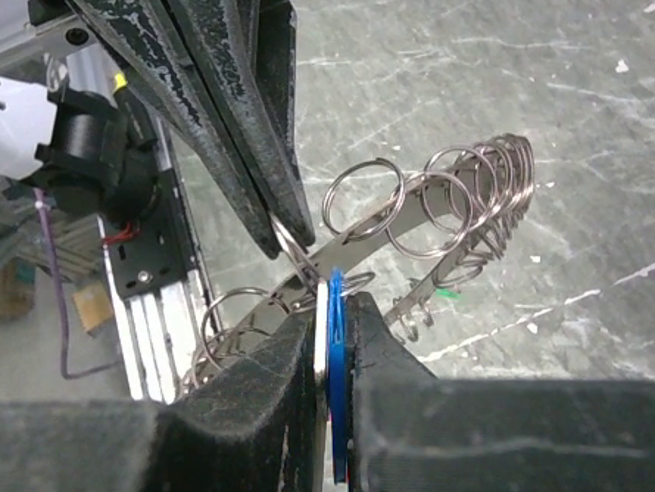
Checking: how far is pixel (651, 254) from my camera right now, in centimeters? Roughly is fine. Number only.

47

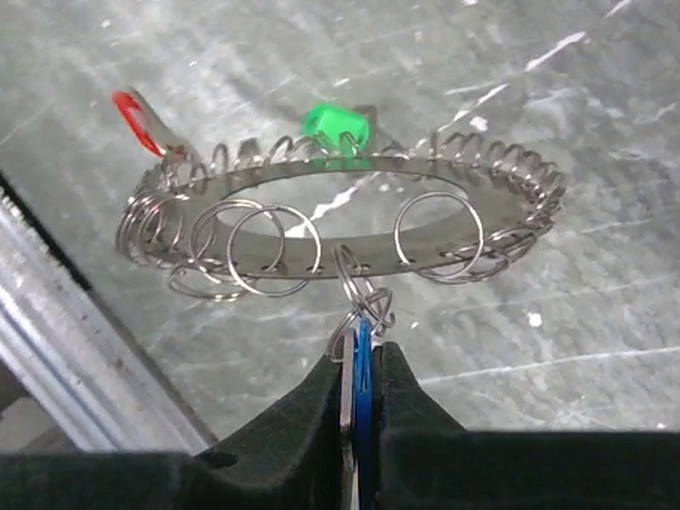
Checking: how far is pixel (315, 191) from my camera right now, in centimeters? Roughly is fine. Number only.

33

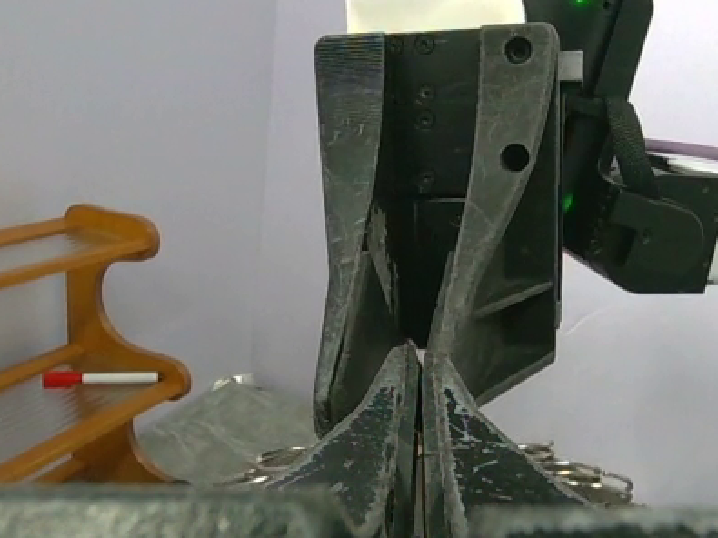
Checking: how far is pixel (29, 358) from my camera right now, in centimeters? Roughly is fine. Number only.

75

